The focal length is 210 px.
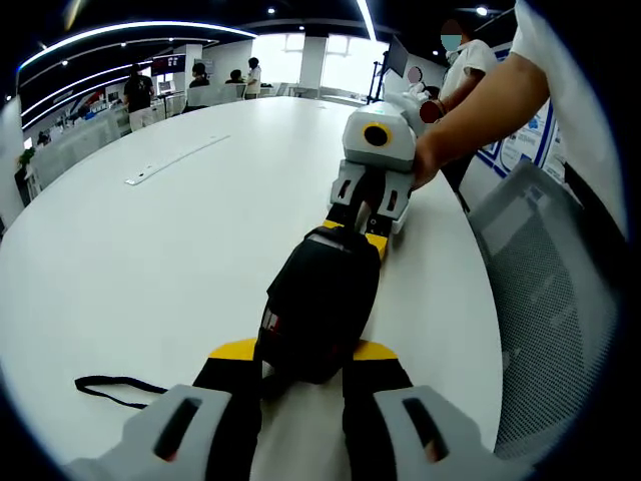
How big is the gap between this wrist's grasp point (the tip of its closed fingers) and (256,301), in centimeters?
6.7

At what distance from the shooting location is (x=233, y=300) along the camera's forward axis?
0.515 feet

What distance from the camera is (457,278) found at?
209 mm

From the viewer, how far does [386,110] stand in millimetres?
166

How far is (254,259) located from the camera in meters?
0.191

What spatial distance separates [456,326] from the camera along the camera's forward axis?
16.1cm

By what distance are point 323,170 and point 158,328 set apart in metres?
0.332

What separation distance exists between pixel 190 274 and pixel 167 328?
0.056m

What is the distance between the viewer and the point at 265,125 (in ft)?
1.895

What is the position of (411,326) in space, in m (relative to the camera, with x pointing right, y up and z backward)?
(0.086, -0.071, -0.160)

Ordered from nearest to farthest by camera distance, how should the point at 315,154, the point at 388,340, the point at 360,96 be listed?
the point at 388,340 → the point at 315,154 → the point at 360,96

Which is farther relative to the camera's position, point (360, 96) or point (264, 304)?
point (360, 96)

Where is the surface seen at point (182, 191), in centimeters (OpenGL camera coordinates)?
(-18.8, 7.7, -25.8)

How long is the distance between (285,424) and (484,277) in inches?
11.36

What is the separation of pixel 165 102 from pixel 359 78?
4.108 m

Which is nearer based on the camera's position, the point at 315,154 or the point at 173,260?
the point at 173,260

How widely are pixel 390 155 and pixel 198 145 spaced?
16.89 inches

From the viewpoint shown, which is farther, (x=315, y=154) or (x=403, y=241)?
(x=315, y=154)

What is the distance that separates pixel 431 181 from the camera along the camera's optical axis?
0.427m

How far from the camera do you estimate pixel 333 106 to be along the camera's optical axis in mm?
1239

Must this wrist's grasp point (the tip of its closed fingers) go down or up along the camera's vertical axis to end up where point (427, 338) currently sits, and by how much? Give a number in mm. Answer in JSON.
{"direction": "down", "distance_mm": 23}

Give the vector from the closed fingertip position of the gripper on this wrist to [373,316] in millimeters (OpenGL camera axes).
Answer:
(47, -1, -49)

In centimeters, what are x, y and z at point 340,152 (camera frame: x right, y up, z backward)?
(6.3, 21.1, -44.9)

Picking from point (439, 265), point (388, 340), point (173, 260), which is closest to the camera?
point (388, 340)

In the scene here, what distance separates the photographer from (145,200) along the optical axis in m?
0.234

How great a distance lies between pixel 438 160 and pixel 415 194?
11.5 centimetres

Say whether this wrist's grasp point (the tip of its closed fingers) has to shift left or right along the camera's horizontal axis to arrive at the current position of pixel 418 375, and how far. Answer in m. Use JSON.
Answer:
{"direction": "right", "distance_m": 0.079}
